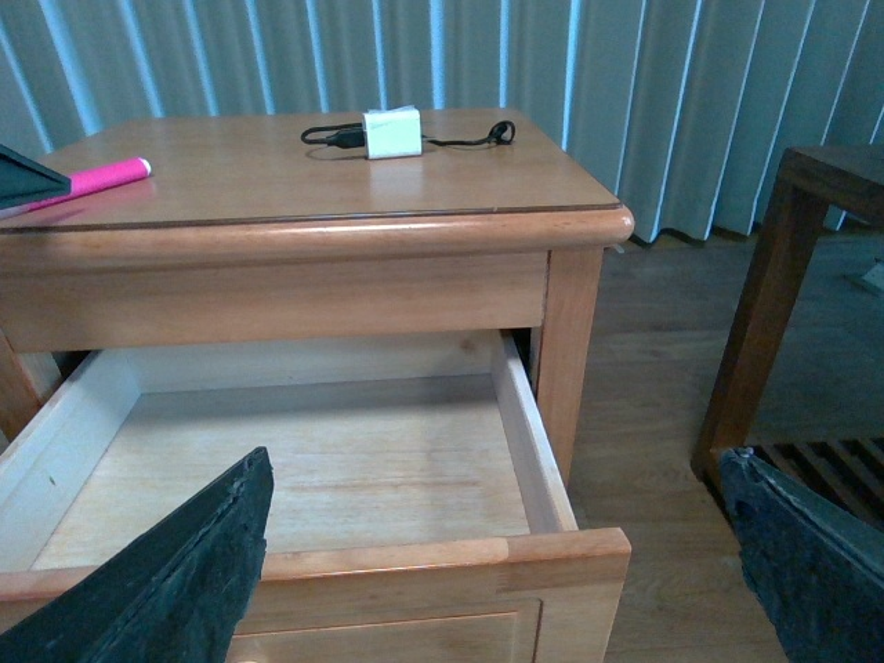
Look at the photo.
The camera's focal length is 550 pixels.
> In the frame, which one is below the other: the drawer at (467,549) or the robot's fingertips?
the drawer at (467,549)
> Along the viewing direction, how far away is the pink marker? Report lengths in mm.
401
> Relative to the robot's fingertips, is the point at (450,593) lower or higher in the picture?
lower
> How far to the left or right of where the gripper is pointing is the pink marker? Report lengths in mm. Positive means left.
267
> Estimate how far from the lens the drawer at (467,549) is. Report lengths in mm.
245
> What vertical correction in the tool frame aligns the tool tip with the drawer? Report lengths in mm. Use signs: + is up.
-134
